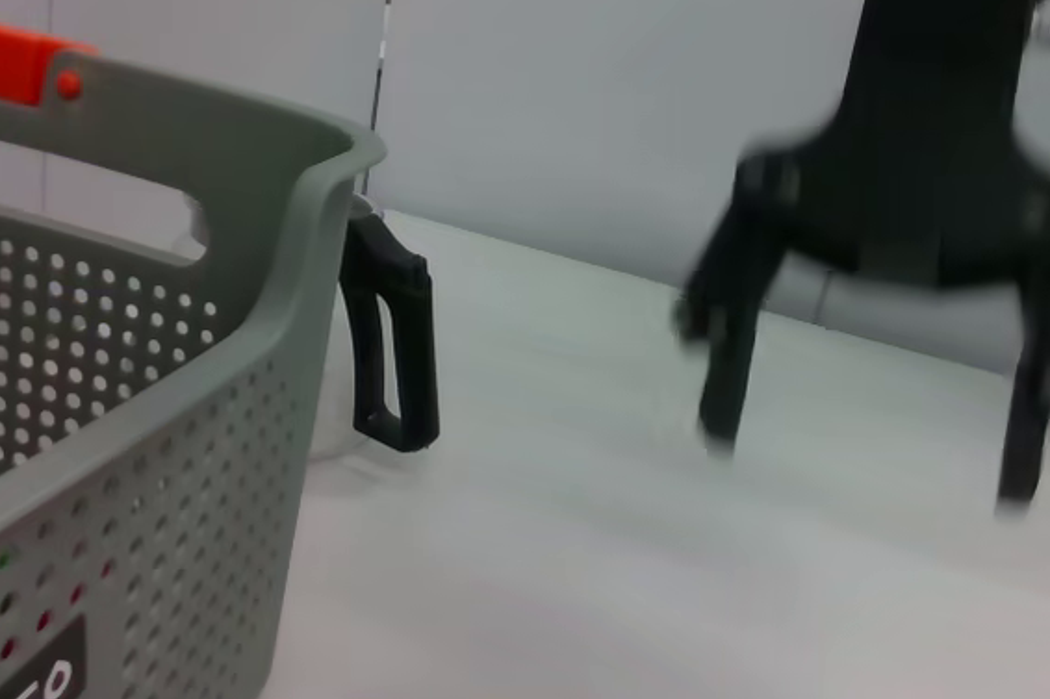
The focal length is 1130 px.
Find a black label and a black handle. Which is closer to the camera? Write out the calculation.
Black label: pixel (41, 690), depth ≈ 22.9 cm
Black handle: pixel (379, 267), depth ≈ 49.9 cm
Compare the depths: 22.9 < 49.9
Answer: black label
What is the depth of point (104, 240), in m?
0.395
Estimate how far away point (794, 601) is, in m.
0.516
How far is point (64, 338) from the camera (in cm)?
40.5
